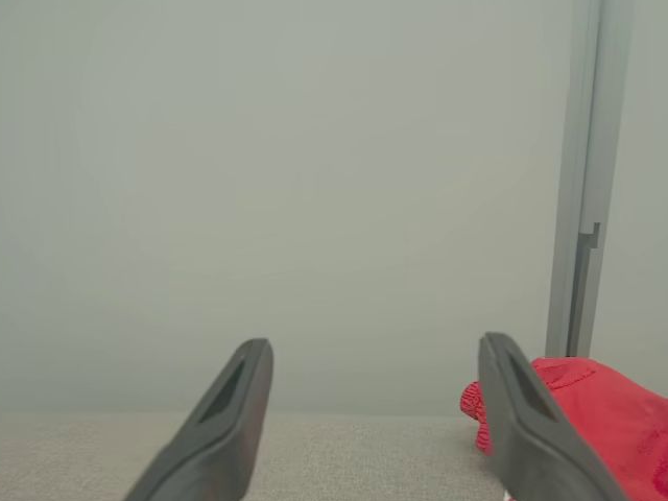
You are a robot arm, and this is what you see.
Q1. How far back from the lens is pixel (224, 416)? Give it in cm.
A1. Around 8.8 centimeters.

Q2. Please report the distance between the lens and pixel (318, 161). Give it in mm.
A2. Around 713 millimeters.

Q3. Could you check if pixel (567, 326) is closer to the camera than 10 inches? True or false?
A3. False.

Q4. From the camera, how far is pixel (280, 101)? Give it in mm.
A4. Around 701 millimeters.

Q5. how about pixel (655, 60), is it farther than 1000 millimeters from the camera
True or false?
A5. False.

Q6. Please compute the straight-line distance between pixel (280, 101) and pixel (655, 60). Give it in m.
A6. Around 0.474 meters.

